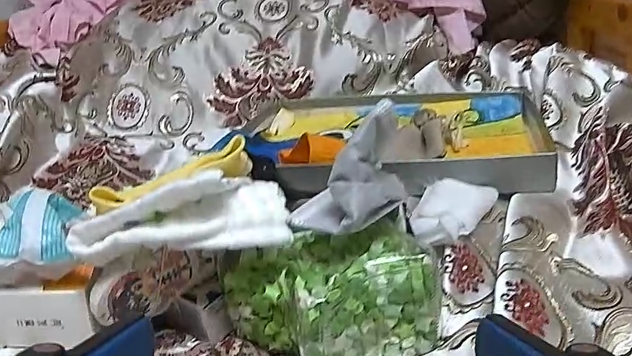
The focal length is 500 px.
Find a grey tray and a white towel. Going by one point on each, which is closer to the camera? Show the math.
Grey tray: pixel (529, 173), depth ≈ 42.2 cm
White towel: pixel (213, 212), depth ≈ 28.7 cm
Comparison: 28.7 < 42.2
Closer to the camera: white towel
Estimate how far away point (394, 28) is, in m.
0.789
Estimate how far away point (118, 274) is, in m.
0.290
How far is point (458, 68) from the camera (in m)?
0.783
